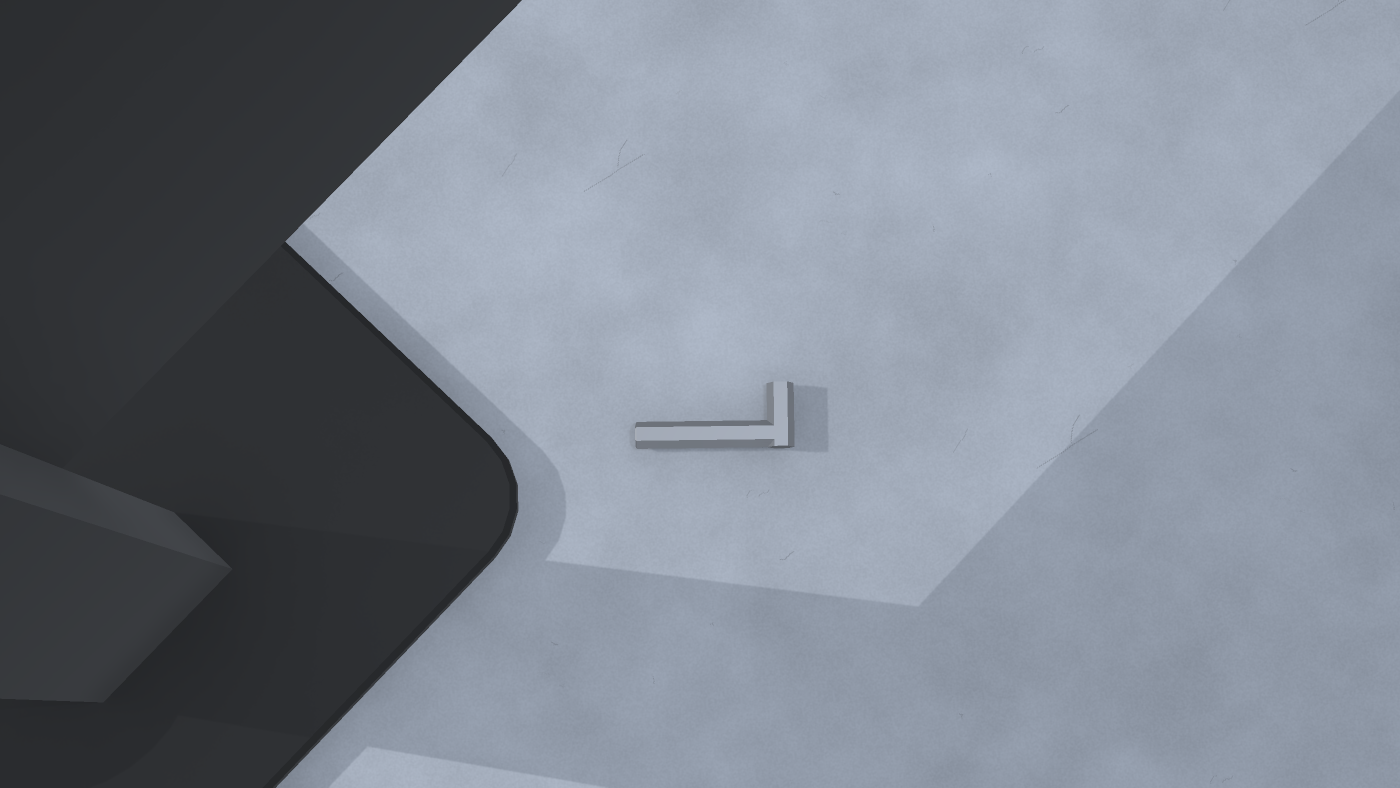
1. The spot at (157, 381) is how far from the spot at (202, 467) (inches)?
1.2in
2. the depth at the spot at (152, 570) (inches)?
26.4in
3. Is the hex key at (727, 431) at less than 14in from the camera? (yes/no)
No
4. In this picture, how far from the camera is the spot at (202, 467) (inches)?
29.8in
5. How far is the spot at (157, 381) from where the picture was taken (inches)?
29.9in
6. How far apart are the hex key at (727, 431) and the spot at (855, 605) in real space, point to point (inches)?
2.6in
